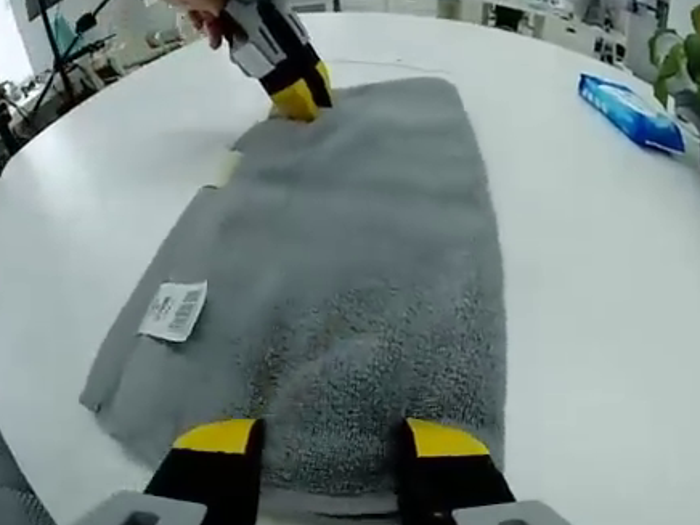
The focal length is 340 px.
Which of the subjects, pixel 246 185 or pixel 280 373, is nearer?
pixel 280 373

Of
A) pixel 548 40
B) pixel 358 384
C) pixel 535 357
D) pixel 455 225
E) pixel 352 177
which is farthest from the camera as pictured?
pixel 548 40

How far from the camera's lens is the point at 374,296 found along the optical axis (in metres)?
0.143

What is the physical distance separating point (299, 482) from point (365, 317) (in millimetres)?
70

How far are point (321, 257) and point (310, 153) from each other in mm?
106

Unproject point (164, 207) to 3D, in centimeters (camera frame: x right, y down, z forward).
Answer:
(-13.9, -4.2, 22.6)

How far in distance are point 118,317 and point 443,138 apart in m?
0.248

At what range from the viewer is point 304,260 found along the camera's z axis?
160 mm

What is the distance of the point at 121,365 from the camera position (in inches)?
5.46

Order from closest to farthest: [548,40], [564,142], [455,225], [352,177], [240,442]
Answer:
[240,442]
[455,225]
[352,177]
[564,142]
[548,40]

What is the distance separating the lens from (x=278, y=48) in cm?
22.2

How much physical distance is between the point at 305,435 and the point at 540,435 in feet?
0.323

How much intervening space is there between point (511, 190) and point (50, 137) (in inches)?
29.09

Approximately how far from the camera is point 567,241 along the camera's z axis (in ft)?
0.618

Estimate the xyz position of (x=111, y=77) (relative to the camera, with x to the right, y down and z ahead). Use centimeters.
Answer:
(-155.2, -125.0, 158.9)

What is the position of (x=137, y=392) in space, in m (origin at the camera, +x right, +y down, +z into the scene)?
(-0.095, 0.059, 0.123)

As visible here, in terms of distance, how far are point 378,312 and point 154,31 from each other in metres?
3.479

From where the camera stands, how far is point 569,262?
0.177 meters

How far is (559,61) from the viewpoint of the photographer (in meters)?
0.538

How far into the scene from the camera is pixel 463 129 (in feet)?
0.794

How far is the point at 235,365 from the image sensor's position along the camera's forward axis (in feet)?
0.413

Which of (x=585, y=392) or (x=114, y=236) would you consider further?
(x=114, y=236)

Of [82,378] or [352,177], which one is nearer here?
[82,378]
